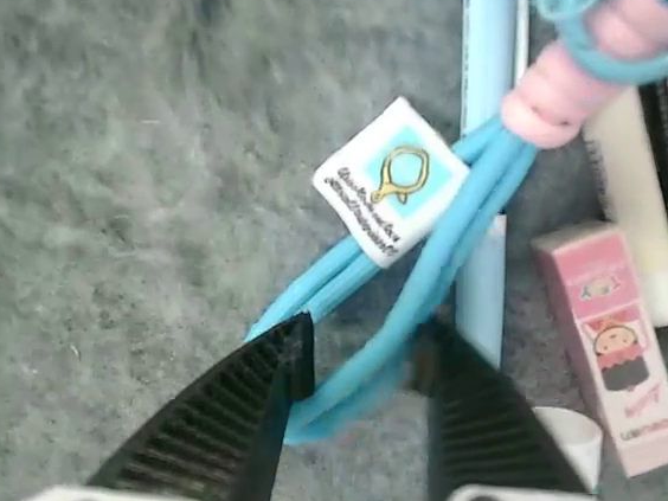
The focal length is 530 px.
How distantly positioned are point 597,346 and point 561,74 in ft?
0.194

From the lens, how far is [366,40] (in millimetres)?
122

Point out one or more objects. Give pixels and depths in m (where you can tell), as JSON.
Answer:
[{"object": "looped blue cord", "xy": [310, 294]}, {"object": "pale blue pen", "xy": [481, 289], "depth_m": 0.124}]

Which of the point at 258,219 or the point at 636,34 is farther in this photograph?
the point at 258,219

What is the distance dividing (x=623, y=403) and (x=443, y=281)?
4.9cm

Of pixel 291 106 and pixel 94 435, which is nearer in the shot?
pixel 291 106

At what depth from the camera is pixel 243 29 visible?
12.3 centimetres

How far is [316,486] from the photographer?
14.6 centimetres

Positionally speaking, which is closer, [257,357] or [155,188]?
[257,357]

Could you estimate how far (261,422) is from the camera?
0.314ft

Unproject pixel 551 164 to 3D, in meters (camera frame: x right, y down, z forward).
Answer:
(0.052, -0.021, 0.125)

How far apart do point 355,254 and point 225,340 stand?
4.1 cm

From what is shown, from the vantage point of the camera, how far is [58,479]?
0.150m

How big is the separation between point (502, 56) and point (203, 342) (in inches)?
3.92

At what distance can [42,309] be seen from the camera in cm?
14.0

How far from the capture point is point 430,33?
121 mm

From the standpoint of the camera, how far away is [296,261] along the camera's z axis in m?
0.133

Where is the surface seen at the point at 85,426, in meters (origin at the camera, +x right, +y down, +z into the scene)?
(-0.066, 0.047, 0.146)
